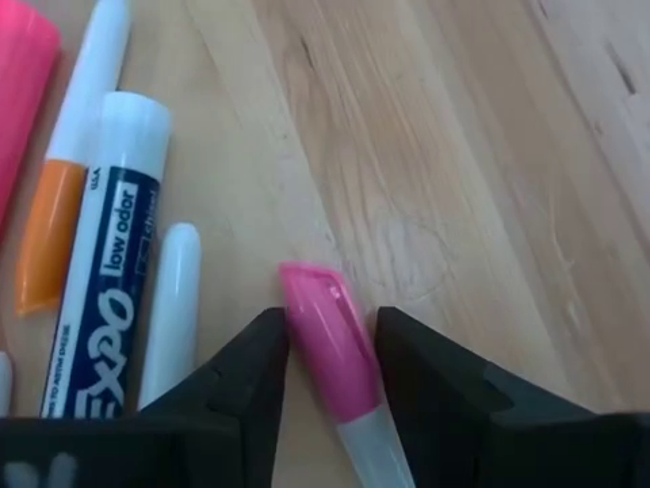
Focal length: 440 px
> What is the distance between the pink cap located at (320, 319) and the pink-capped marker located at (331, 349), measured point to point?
0.7 centimeters.
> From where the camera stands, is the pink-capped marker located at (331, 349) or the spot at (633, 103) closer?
The pink-capped marker located at (331, 349).
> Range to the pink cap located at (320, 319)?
9.4 centimeters.
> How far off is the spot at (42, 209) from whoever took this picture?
9.2 centimeters.
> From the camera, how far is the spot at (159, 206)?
10.1 centimeters.
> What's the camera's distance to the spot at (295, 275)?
9.7 centimeters.
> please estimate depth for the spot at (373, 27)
11.5 centimeters.
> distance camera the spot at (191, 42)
11.0 centimeters.
